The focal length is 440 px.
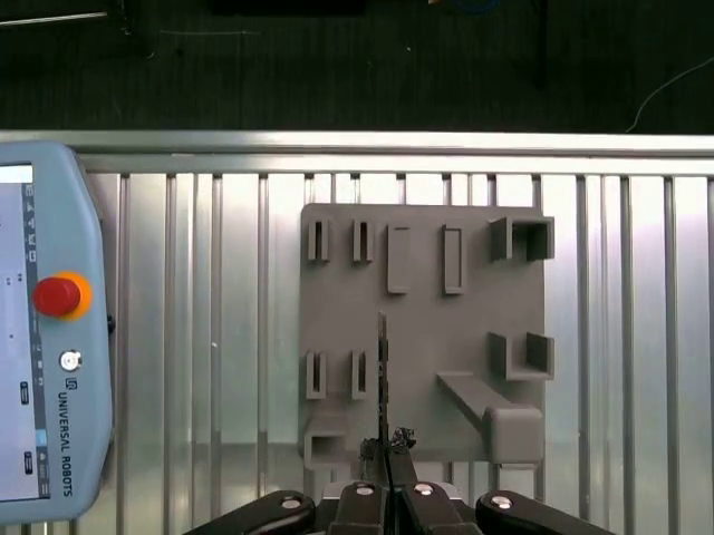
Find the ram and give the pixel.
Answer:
[382,369]

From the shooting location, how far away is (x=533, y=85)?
120.4cm

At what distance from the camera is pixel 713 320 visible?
38.6 cm

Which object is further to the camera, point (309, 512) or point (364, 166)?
point (364, 166)

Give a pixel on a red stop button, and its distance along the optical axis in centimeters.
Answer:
[56,297], 31.5 centimeters

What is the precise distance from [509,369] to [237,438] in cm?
23.1

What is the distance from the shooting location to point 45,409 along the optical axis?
13.27 inches

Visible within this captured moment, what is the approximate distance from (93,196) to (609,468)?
0.49 meters

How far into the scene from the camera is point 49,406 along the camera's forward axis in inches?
13.19

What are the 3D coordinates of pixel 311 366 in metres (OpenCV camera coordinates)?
(-0.035, 0.074, 0.352)

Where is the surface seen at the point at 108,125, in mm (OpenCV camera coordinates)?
(-671, -404, 1192)

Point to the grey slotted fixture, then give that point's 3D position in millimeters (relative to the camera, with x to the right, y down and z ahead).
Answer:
(424, 323), at (58, 42, 373)

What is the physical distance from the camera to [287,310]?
377 mm

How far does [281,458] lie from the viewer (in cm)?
37.5

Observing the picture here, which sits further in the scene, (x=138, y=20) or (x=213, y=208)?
(x=138, y=20)

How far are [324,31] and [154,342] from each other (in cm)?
109.7

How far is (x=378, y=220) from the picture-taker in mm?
374

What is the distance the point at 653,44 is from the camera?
1219 millimetres

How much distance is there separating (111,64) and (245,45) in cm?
37.1

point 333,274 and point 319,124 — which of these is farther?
point 319,124
